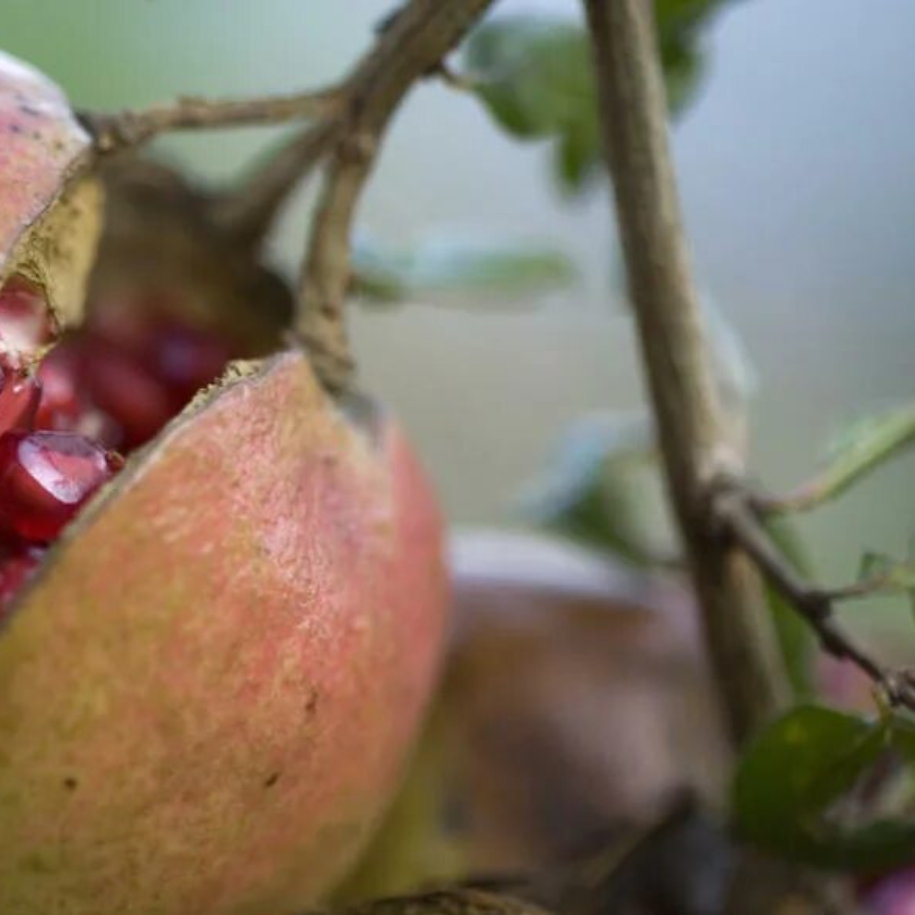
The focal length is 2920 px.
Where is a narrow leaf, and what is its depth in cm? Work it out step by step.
Pixel: (461, 271)
Endpoints: (354, 273), (575, 270)
Size in the image = √((575 − 354)² + (273 − 270)²) = 221 px
Actual size ≈ 2.2 cm
Depth = focal length × actual size ÷ size in the image = 2920 × 2.2 ÷ 221 = 29.1 cm
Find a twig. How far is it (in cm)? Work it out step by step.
Pixel: (207, 115)
Endpoints: (88, 130), (342, 97)
Size in the image = √((342 − 88)² + (130 − 97)²) = 256 px
Actual size ≈ 2.2 cm
Depth = focal length × actual size ÷ size in the image = 2920 × 2.2 ÷ 256 = 25.1 cm
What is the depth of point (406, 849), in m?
0.286
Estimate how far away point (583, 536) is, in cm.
31.6
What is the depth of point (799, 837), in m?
0.261
